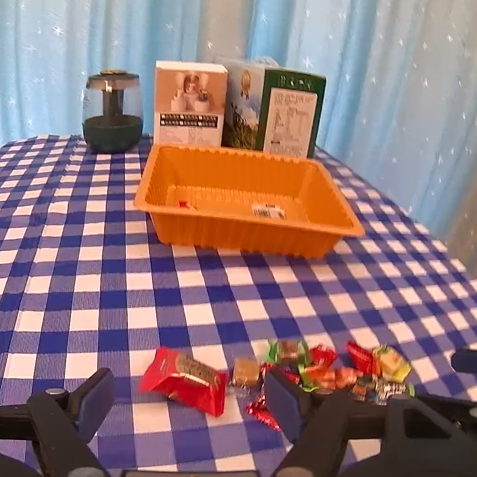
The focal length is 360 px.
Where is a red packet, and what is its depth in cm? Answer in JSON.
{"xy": [186, 378], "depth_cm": 25.4}
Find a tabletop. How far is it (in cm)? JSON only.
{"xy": [67, 272], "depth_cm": 38.1}
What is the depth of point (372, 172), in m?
0.929
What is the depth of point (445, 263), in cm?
46.4
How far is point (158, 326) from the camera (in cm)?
33.5
